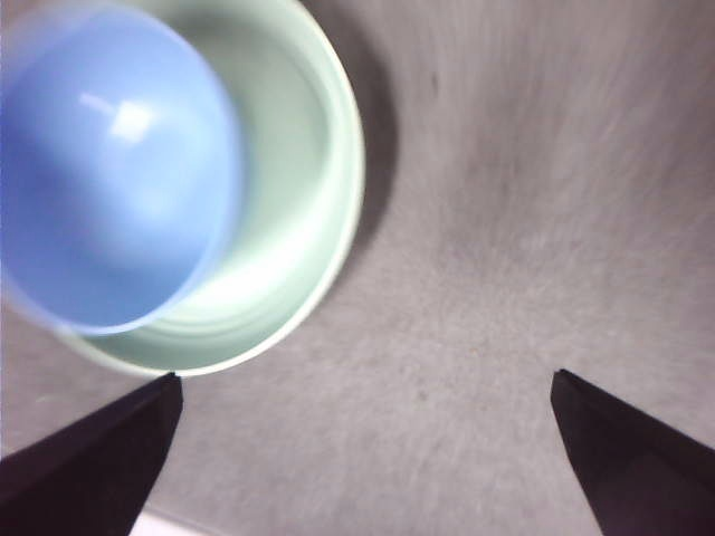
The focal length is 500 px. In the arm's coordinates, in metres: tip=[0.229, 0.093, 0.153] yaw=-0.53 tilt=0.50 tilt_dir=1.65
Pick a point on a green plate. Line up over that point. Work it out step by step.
Green plate: pixel (303, 190)
Where the gripper would land: (444, 335)
Error right in the picture: about -0.072 m
Error up in the picture: about 0.073 m
Picture right, in the arm's axes = (cos(yaw), sin(yaw)) = (cos(-0.53), sin(-0.53)) = (0.863, -0.506)
Picture up, in the arm's axes = (-sin(yaw), cos(yaw)) = (0.506, 0.863)
Move = error right * picture right + error up * picture up = -0.072 * (0.863, -0.506) + 0.073 * (0.506, 0.863) = (-0.025, 0.099) m
Goal = tip + move = (0.229, 0.093) + (-0.025, 0.099) = (0.204, 0.192) m
Length of the move = sqrt((-0.025)^2 + 0.099^2) = 0.102 m
Lined up before moving (within 0.02 m)? 0.102 >= 0.02, so no
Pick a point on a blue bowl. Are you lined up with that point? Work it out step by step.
Blue bowl: pixel (106, 168)
Where the gripper would land: (444, 335)
Error right in the picture: about -0.178 m
Error up in the picture: about 0.086 m
Picture right, in the arm's axes = (cos(yaw), sin(yaw)) = (cos(-0.53), sin(-0.53)) = (0.863, -0.506)
Picture up, in the arm's axes = (-sin(yaw), cos(yaw)) = (0.506, 0.863)
Move = error right * picture right + error up * picture up = -0.178 * (0.863, -0.506) + 0.086 * (0.506, 0.863) = (-0.110, 0.164) m
Goal = tip + move = (0.229, 0.093) + (-0.110, 0.164) = (0.119, 0.257) m
Length of the move = sqrt((-0.110)^2 + 0.164^2) = 0.197 m
Lined up (within 0.02 m)? 0.197 >= 0.02, so no
